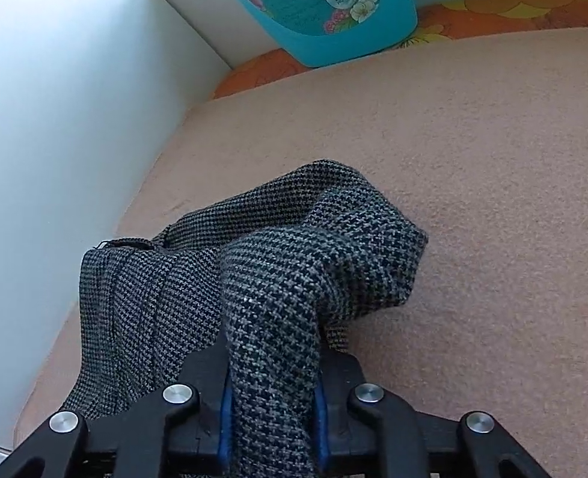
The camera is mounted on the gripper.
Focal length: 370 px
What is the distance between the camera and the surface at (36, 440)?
5.4 centimetres.

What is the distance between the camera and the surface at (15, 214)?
31.7 centimetres.

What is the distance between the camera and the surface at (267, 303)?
8.7 centimetres.

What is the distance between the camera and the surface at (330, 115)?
28.0 centimetres.

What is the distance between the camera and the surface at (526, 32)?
20.1 centimetres.

